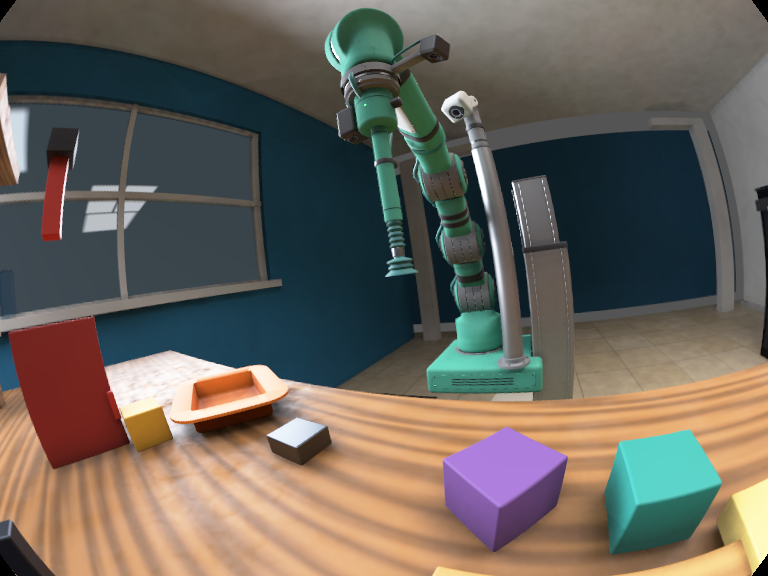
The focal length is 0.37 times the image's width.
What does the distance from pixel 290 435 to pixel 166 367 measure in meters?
0.676

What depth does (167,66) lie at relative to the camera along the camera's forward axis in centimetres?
108.5

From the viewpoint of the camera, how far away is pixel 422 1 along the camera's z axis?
3.630ft

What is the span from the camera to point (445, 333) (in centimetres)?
392.5

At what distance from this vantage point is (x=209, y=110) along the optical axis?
1.456 m

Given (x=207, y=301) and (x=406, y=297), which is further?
(x=406, y=297)

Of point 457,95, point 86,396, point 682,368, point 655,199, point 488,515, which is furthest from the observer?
point 655,199

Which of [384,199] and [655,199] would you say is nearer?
[384,199]

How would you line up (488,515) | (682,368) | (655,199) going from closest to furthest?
(488,515) → (682,368) → (655,199)

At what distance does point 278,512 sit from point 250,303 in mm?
1806

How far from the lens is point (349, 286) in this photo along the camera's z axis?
2.771 metres

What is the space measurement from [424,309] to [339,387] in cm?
166.0

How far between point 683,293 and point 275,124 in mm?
5771

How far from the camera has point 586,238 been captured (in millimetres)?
3374

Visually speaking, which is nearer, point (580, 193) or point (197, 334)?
point (197, 334)

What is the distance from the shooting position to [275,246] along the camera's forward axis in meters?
2.005

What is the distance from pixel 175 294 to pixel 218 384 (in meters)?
1.199

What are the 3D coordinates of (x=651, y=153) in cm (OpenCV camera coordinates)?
(412.1, -207.2, 256.5)

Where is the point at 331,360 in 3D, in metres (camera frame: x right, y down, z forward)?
(-0.468, 0.646, 2.425)

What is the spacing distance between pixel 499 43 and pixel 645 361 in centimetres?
279.2

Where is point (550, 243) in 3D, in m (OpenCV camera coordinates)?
(0.424, -0.113, 0.625)

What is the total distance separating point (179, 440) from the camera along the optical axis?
0.265m

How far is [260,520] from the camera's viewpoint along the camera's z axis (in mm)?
153
